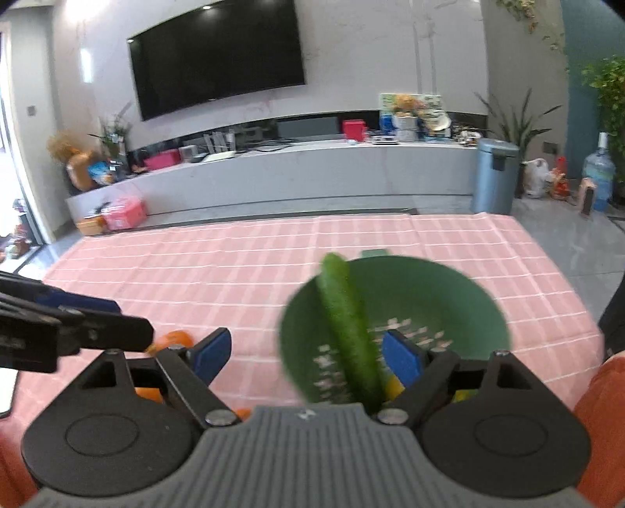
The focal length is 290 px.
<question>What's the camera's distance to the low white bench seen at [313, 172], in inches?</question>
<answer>64.7 in</answer>
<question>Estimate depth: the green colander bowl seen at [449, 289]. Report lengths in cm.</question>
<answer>26.9 cm</answer>
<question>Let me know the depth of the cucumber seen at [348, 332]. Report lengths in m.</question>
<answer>0.243 m</answer>
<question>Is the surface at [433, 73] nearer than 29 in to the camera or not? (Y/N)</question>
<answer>N</answer>
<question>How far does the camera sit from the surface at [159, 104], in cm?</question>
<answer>162.8 cm</answer>
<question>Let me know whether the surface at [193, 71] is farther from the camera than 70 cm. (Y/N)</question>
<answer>Y</answer>
